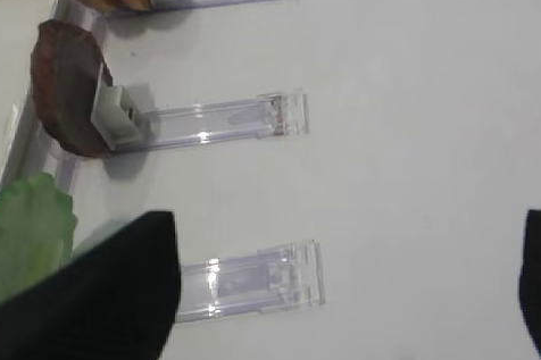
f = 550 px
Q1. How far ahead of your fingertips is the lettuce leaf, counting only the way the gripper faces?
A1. 13.9 centimeters

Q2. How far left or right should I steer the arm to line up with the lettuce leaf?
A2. left 15.8 centimeters

